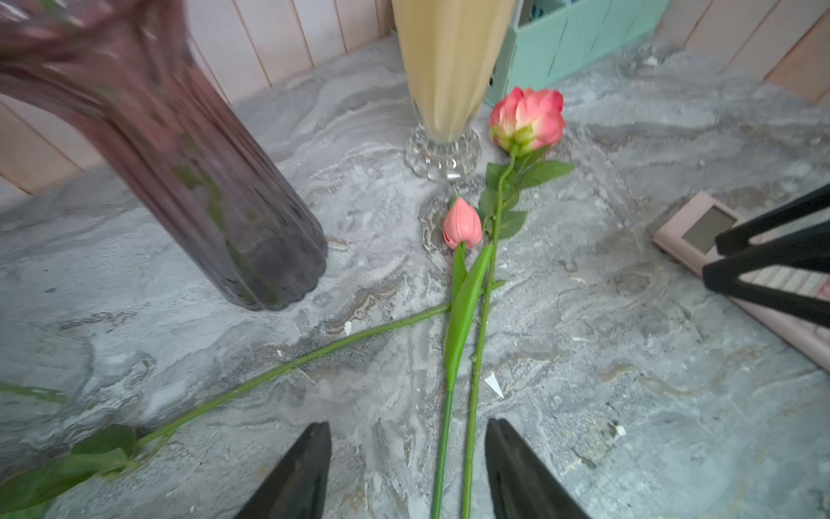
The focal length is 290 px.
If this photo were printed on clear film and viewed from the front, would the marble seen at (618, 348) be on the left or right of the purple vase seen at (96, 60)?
Right

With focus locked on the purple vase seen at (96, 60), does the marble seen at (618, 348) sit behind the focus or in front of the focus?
Behind the focus

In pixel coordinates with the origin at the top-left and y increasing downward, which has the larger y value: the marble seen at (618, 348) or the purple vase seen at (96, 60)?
The marble

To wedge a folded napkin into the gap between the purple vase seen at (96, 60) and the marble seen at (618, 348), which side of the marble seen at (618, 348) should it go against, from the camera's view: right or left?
Left

